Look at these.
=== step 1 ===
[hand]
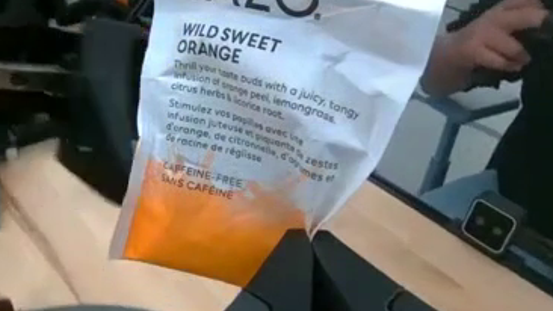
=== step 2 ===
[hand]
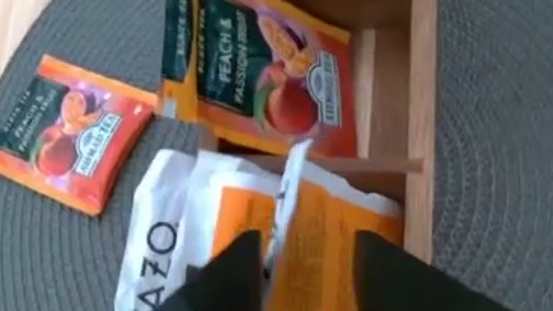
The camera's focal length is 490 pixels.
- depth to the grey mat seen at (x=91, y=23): 26.3 cm
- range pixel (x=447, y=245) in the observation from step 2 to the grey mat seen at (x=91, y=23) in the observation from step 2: 21.1 cm
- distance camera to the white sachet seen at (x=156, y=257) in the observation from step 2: 14.0 cm
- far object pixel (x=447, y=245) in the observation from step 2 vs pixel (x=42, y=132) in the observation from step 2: Pixel (x=42, y=132) in the observation from step 2
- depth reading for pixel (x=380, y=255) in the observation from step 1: 47.1 cm
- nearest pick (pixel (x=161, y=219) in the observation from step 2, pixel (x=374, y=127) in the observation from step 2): Pixel (x=161, y=219) in the observation from step 2
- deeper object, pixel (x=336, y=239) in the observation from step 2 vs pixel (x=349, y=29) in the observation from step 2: Pixel (x=349, y=29) in the observation from step 2
